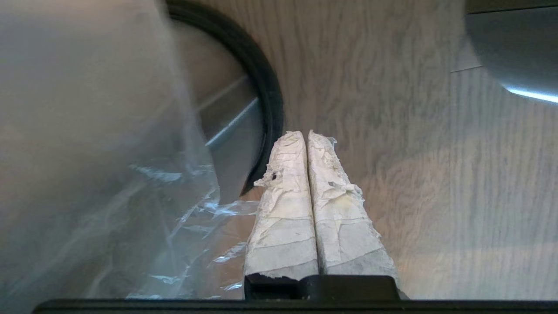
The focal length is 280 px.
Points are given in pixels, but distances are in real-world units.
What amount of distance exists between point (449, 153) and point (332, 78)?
15.2cm

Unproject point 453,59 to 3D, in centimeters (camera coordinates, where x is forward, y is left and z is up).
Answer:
(26.6, -16.5, 9.4)

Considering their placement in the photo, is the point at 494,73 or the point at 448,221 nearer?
the point at 494,73

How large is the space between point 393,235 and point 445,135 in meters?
0.14

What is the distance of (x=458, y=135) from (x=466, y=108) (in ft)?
0.10

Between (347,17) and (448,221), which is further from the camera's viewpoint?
(448,221)

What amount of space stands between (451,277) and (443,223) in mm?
96

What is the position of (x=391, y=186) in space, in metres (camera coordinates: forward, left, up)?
(0.327, -0.129, -0.033)

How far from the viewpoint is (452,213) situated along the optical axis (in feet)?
1.09

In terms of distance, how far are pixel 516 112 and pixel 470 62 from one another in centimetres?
7.3

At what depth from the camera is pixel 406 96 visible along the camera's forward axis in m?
0.28

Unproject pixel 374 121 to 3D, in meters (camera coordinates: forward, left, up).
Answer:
(0.300, -0.100, 0.039)

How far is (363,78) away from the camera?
283mm

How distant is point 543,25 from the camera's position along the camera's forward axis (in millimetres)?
242

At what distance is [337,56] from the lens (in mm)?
277

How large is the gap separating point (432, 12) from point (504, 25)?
0.06 meters

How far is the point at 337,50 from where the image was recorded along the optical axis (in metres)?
0.28

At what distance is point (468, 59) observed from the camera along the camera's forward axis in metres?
0.26

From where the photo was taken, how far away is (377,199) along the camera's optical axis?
0.34 metres

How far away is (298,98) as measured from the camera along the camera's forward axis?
0.30 metres
